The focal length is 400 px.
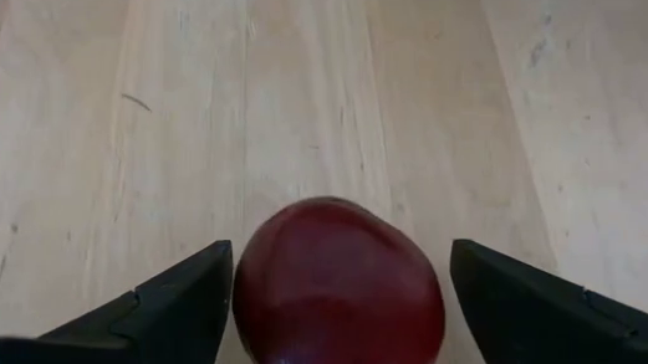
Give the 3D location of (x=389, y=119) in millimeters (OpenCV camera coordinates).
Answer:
(23, -22, 142)

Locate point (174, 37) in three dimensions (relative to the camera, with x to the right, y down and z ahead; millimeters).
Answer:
(-57, -55, 150)

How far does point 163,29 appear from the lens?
15.1 centimetres

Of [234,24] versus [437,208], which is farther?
[234,24]

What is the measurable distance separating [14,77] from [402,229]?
147mm

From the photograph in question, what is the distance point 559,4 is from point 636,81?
0.141 feet

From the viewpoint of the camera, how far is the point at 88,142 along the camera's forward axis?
0.427 ft

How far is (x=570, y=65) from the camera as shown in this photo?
0.158 m

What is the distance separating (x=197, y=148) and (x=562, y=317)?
0.359 feet

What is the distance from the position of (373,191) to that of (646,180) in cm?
9.2

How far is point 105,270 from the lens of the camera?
0.114 metres

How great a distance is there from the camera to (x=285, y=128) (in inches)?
5.42

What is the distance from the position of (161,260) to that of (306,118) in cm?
6.6

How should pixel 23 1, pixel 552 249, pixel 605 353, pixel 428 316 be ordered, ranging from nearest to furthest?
pixel 605 353 → pixel 428 316 → pixel 552 249 → pixel 23 1

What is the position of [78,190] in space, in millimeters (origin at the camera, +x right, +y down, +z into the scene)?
(-78, 3, 123)

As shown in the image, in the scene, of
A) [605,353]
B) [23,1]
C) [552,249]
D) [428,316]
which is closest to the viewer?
[605,353]

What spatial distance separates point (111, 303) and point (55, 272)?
0.063 meters

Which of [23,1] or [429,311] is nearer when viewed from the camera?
[429,311]

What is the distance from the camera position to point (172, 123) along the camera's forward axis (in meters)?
0.135

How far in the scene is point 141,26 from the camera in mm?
151

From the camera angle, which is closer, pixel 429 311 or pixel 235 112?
pixel 429 311

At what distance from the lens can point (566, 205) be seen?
5.26 inches

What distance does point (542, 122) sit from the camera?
0.479ft
